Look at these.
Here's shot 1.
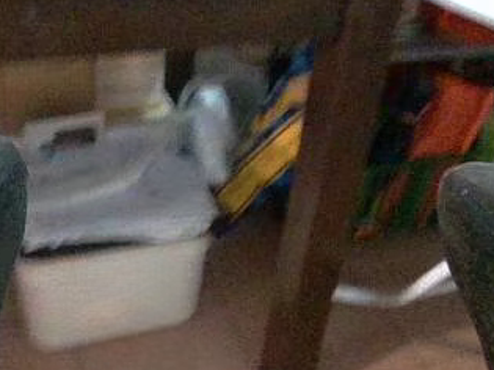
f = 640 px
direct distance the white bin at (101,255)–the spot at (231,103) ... 45 cm.
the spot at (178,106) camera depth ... 122 cm.
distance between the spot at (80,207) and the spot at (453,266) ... 90 cm.
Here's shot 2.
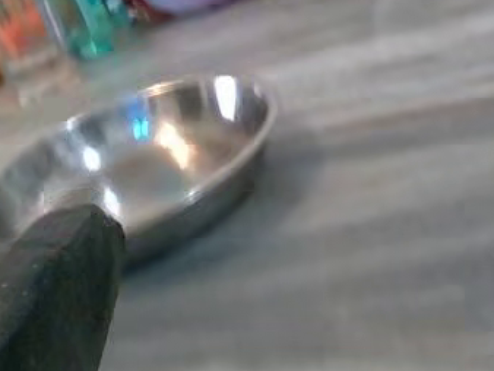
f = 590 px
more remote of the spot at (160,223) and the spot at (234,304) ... The spot at (160,223).
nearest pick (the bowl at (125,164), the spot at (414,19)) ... The bowl at (125,164).
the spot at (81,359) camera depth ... 8 cm.
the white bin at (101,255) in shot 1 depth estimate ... 96 cm.
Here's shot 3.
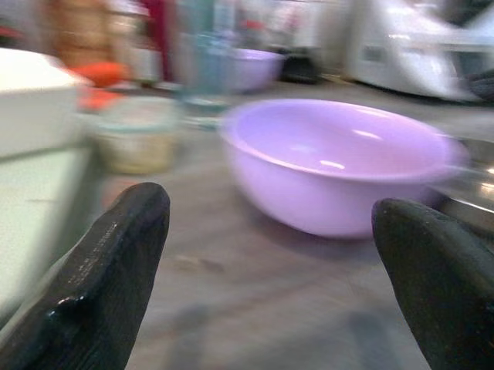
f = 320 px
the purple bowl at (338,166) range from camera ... 25 cm.
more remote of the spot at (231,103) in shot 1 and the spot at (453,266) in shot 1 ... The spot at (231,103) in shot 1.
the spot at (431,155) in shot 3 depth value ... 20 cm.
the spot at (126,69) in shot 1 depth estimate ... 112 cm.
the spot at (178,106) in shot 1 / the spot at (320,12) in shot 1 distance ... 63 cm.
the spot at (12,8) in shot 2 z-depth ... 51 cm.
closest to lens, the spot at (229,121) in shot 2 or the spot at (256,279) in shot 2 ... The spot at (256,279) in shot 2.
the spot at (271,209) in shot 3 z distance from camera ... 19 cm.
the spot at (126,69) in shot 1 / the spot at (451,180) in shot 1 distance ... 107 cm.
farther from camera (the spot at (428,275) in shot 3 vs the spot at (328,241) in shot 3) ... The spot at (328,241) in shot 3.
